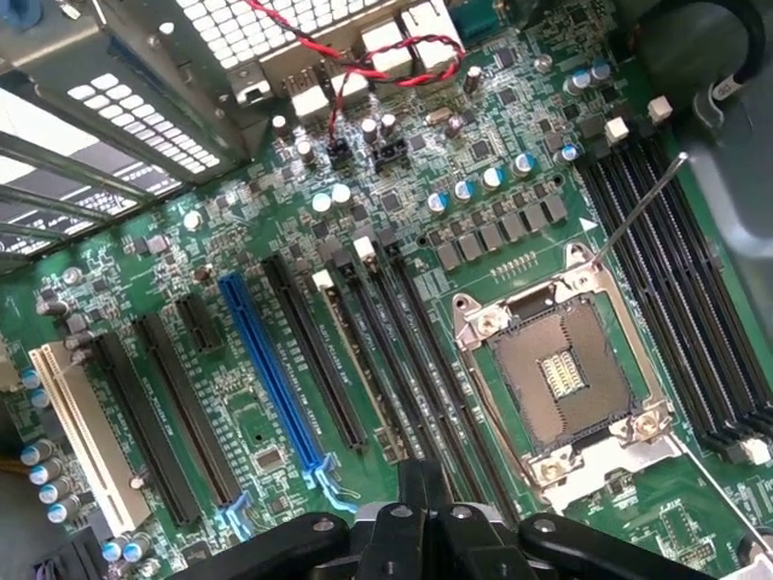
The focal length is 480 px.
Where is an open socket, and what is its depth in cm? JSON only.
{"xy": [561, 376], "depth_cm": 21.4}
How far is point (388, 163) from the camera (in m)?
0.212
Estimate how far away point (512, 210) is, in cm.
21.3
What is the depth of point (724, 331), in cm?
21.4
